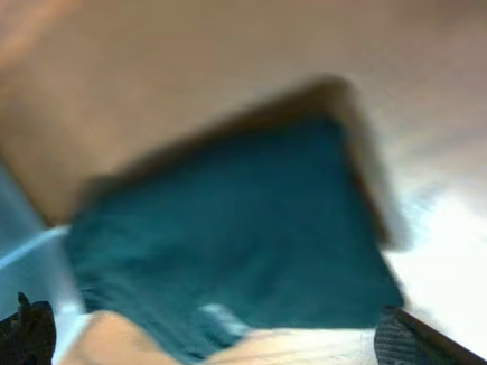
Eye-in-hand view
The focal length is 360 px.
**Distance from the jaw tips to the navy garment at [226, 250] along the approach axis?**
0.102 m.

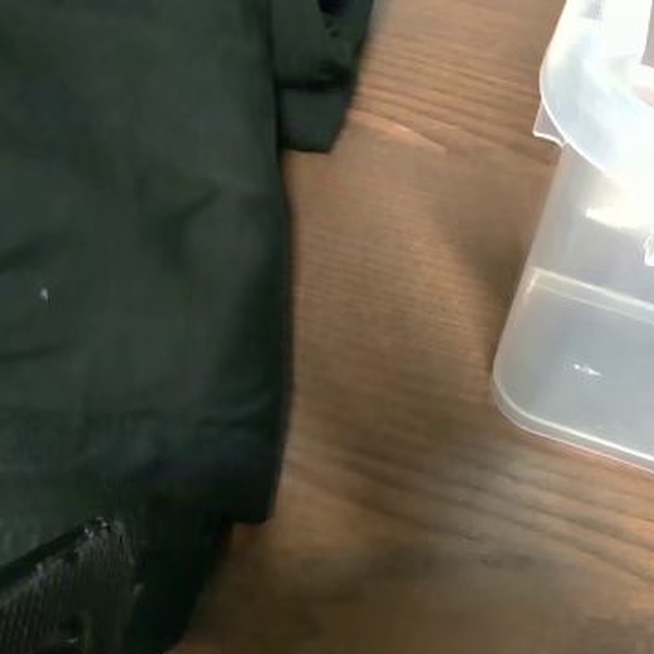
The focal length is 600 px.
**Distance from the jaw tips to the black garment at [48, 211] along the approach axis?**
0.166 m.

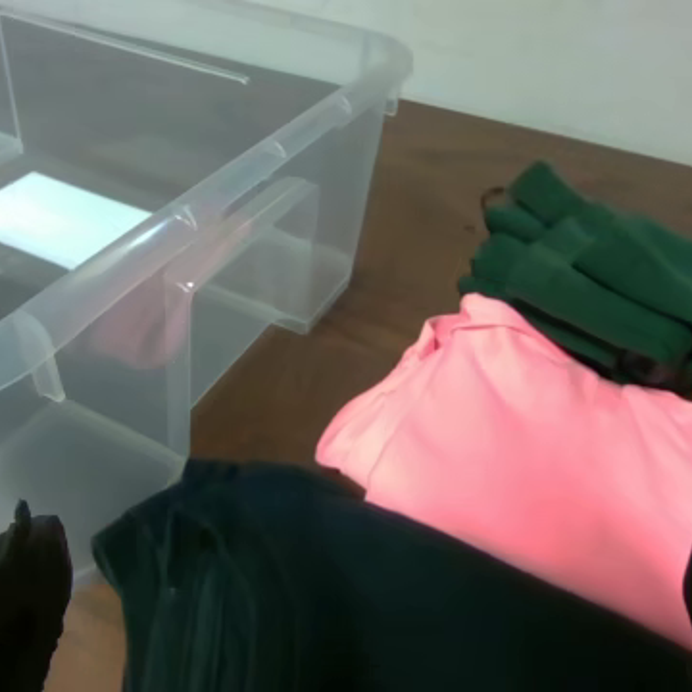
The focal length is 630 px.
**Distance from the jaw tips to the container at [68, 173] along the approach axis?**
0.372 m.

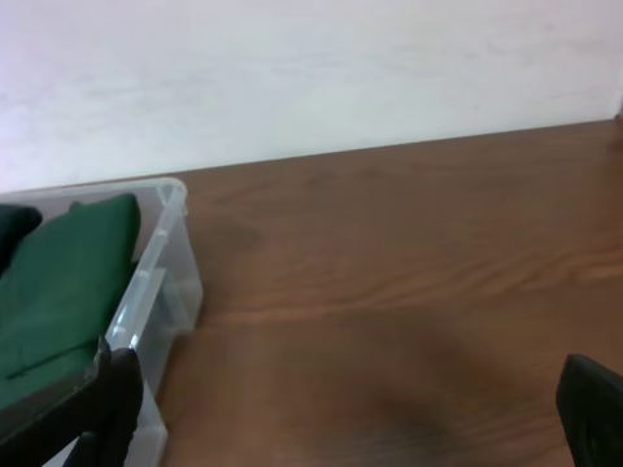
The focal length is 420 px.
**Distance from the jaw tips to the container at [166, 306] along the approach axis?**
0.253 m.

